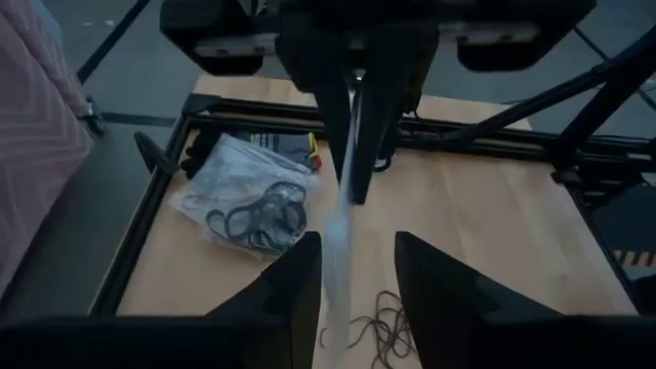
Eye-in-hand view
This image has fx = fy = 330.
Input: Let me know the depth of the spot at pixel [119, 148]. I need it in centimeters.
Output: 147.3 cm
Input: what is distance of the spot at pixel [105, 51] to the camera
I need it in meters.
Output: 2.019 m
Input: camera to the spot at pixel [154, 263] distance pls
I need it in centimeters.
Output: 44.3 cm
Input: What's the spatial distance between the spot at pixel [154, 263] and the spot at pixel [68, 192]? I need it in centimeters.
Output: 115.7 cm
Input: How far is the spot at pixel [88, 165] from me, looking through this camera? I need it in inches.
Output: 54.5 in
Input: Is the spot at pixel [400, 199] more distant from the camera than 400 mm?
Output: yes
